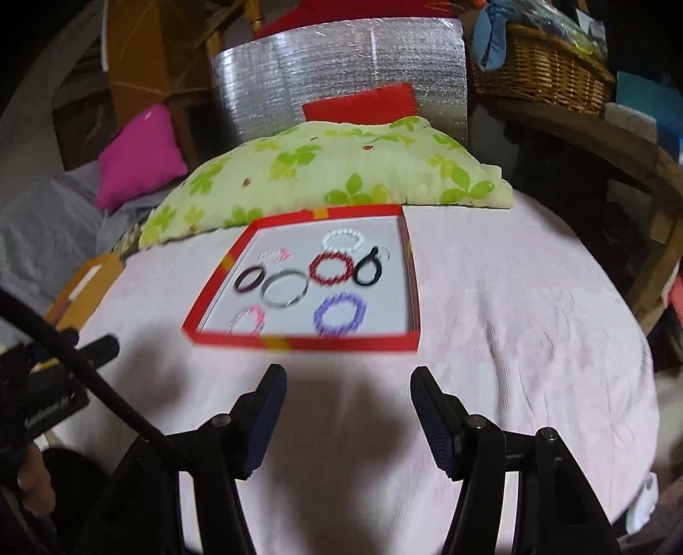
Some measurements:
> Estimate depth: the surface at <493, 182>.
41.3 centimetres.
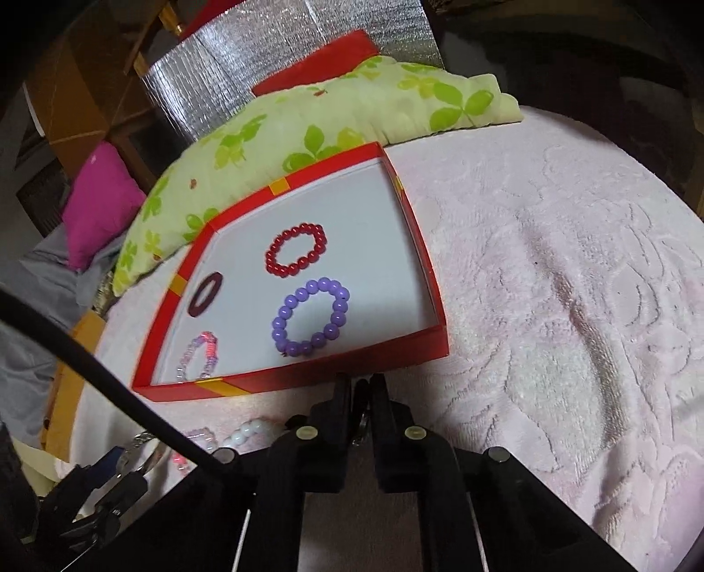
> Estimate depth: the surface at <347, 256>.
20.3 centimetres.
